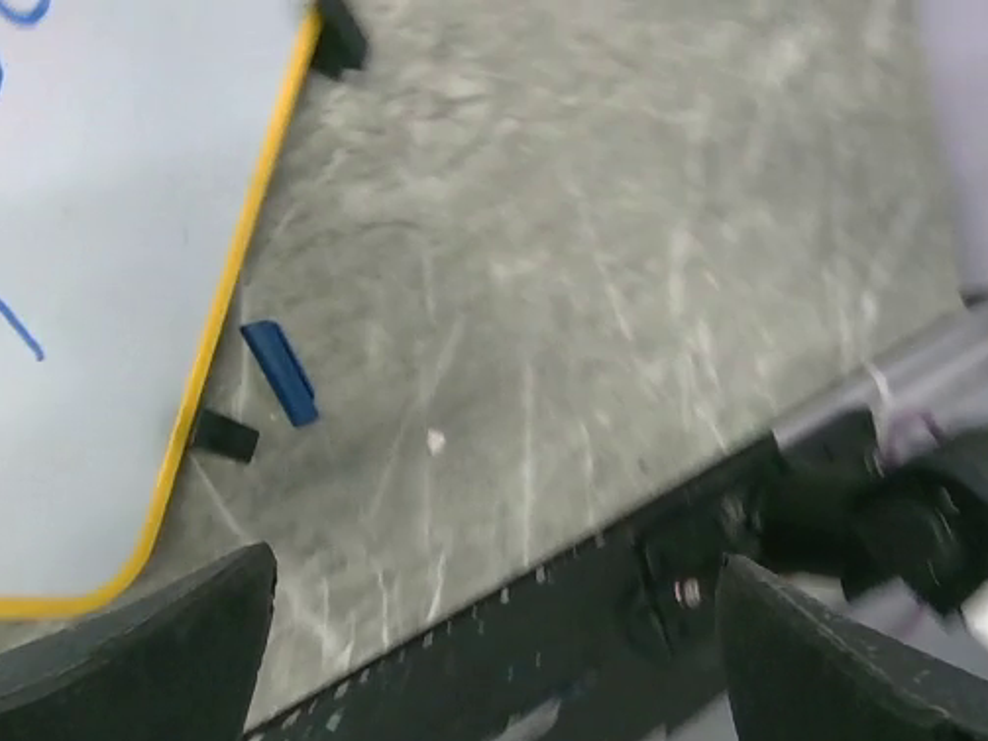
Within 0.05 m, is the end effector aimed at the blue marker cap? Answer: no
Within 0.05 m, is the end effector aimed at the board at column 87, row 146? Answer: no
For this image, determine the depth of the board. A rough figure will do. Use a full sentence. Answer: From where the picture was taken, the board is about 0.20 m away.
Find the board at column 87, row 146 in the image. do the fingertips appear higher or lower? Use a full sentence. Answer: The fingertips are lower in the image.
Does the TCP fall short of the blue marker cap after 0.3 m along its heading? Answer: no
